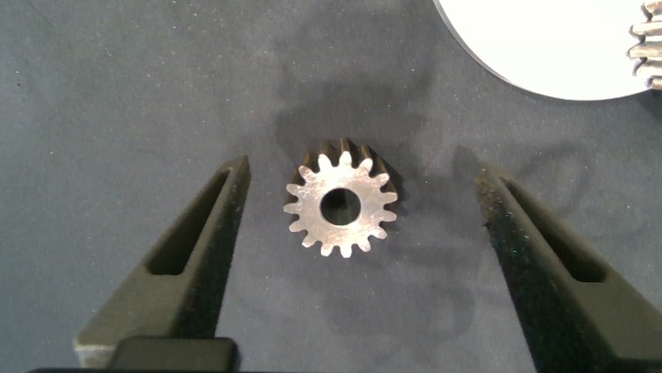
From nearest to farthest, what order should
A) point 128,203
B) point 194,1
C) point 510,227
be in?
point 510,227 < point 194,1 < point 128,203

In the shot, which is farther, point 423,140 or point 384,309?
point 384,309

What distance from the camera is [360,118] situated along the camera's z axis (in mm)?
149

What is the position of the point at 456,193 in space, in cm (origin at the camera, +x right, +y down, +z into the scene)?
(5.6, 0.3, 16.0)

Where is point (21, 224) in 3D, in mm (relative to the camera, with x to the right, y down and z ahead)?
(-141, 17, 165)

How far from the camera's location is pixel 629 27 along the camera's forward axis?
0.131m

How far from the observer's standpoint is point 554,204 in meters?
0.162

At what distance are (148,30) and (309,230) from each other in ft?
0.324

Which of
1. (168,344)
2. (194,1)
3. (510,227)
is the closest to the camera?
(168,344)

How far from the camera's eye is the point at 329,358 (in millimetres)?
190

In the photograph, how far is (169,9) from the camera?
136mm

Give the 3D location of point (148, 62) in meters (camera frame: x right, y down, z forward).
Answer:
(-0.072, -0.049, 0.142)

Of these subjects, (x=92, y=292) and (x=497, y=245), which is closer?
(x=497, y=245)

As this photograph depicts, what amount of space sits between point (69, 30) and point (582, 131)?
0.210 metres

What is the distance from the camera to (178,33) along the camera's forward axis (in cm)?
13.9

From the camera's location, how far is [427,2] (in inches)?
5.31

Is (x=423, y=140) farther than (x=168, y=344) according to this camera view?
Yes

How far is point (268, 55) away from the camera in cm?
14.1

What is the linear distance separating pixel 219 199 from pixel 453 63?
103 millimetres

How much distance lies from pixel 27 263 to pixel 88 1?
124 mm

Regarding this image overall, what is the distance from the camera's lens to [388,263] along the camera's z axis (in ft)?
0.564

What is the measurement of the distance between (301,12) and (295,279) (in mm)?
117

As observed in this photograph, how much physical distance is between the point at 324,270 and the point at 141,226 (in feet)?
0.284
